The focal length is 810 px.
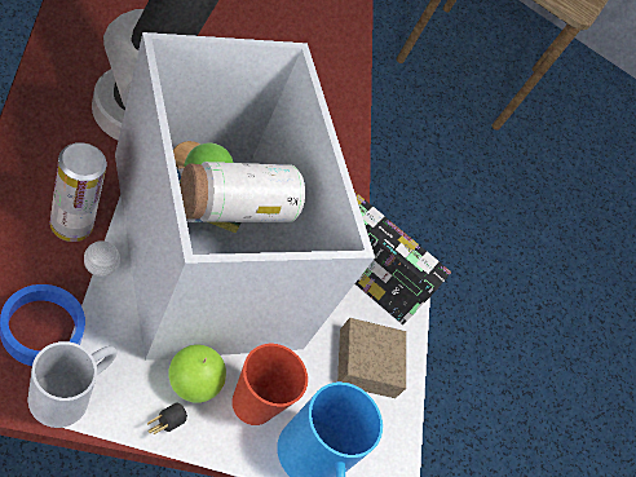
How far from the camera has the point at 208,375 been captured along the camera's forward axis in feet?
2.857

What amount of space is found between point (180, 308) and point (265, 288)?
0.091 meters

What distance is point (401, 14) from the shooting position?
2.848m

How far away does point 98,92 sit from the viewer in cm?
106.5

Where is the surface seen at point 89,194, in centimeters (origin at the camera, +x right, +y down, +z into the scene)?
(-25.7, -5.0, 89.2)

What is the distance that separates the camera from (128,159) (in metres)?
0.978

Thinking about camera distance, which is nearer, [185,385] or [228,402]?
[185,385]

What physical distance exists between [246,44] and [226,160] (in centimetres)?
13.8

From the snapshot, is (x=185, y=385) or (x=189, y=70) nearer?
(x=185, y=385)

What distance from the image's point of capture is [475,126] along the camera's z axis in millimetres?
2657

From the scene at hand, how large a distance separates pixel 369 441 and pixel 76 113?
584mm

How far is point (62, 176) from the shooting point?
870 mm

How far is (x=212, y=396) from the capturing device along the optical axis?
2.900ft

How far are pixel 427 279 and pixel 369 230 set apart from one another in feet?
0.306

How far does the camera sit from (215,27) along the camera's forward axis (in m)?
1.263

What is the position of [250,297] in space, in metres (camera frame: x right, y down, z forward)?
(-0.071, 0.062, 0.841)
